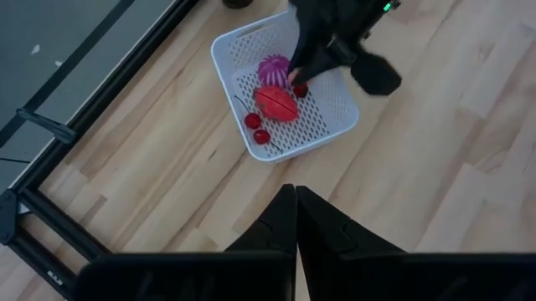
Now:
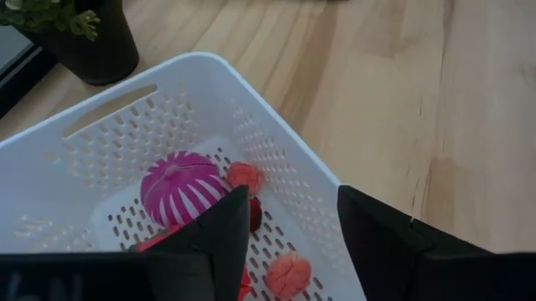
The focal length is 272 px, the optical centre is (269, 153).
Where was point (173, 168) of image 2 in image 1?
[276, 60]
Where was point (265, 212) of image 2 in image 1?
[308, 92]
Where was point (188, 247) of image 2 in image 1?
on the gripper
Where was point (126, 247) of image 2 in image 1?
[245, 92]
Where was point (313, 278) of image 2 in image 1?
[323, 123]
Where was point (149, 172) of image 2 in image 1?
[264, 60]
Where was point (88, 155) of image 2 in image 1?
[240, 47]
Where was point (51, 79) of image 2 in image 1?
out of view
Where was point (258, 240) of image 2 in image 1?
[303, 103]
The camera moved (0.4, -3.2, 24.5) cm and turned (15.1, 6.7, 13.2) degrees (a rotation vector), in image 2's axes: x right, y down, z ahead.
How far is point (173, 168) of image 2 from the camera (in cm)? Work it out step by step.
In image 1: (276, 60)
Lens distortion: small
Without the rotation = (276, 60) rotated by (-15.1, -6.7, -13.2) degrees = (232, 139)
Shift in x = 232 - 173 = 59 px
Pixels from centre = 232 - 269 = -37 px
Depth = (focal length * move right - pixels from centre * move ahead) / shift = (272 * 0.4 - (-37) * 24.5) / 59 = (108.8 - (-906.5)) / 59 = 1015.3 / 59 = 17.2 cm
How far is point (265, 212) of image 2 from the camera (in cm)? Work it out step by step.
In image 1: (308, 92)
Lens distortion: small
Without the rotation = (308, 92) rotated by (-15.1, -6.7, -13.2) degrees = (269, 161)
Shift in y = 161 - 212 = -51 px
Pixels from centre = 161 - 153 = 8 px
Depth = (focal length * move down - pixels from centre * move ahead) / shift = (272 * (-3.2) - 8 * 24.5) / (-51) = (-870.4 - 196) / (-51) = -1066.4 / (-51) = 20.9 cm
